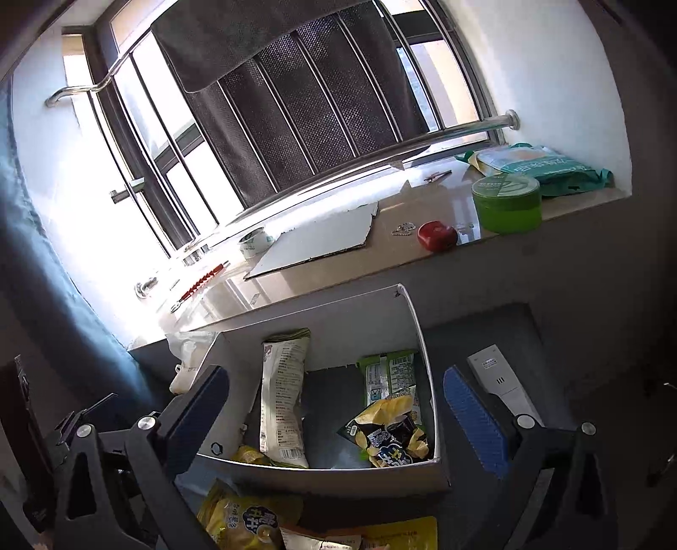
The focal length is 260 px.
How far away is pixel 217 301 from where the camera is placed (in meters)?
0.500

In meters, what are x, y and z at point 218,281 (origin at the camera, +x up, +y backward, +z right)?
(0.029, -0.611, -0.289)

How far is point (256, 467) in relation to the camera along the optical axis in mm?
169

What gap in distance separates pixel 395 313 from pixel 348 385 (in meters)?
0.124

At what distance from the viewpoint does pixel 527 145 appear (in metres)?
0.462

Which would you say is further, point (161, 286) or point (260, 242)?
point (161, 286)

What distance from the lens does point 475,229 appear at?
308 millimetres

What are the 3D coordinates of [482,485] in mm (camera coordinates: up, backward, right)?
(-184, -167, 143)

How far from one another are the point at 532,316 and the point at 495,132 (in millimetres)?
634

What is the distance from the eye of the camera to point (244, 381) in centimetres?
38.8

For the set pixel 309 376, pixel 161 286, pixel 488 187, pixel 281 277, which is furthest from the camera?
pixel 161 286

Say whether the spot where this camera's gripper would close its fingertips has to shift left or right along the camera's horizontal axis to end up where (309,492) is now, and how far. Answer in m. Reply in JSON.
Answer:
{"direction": "left", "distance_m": 0.028}

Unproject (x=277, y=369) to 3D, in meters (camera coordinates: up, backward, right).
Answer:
(-0.095, -0.309, -0.069)

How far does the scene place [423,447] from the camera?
0.188 m

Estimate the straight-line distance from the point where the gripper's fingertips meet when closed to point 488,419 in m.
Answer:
0.080

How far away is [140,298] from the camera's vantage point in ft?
2.152

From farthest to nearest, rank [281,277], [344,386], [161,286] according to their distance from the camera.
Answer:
[161,286] → [281,277] → [344,386]

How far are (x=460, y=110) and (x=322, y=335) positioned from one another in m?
0.710

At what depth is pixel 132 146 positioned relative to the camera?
0.669 m

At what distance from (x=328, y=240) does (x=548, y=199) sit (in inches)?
15.61

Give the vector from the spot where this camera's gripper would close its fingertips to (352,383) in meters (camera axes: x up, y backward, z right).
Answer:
(-0.090, -0.217, 0.025)

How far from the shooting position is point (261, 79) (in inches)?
20.17

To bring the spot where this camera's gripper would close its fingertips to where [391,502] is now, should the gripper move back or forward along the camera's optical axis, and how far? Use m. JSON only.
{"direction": "forward", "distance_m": 0.065}

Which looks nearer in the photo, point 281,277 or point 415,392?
point 415,392

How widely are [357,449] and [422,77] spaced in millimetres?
790

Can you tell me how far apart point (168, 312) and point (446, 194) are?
740 millimetres

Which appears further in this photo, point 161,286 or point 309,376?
point 161,286
